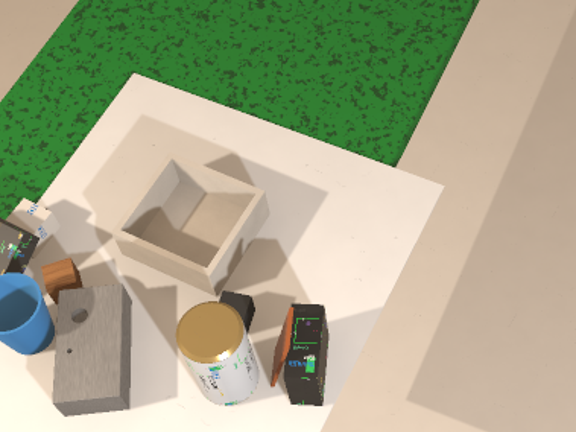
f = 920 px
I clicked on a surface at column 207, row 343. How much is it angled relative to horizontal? 0 degrees
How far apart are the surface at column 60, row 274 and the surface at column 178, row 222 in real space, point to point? 148 millimeters
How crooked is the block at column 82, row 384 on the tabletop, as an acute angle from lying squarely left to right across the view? 86 degrees
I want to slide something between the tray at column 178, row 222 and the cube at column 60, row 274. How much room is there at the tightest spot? 52 millimeters
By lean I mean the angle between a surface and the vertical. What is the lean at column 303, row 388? 0 degrees
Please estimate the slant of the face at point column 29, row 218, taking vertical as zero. 90 degrees
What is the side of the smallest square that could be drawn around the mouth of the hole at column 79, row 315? 18 millimeters
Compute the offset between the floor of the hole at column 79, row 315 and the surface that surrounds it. 11 millimeters
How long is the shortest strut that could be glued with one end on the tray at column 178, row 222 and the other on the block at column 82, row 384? 46 millimeters
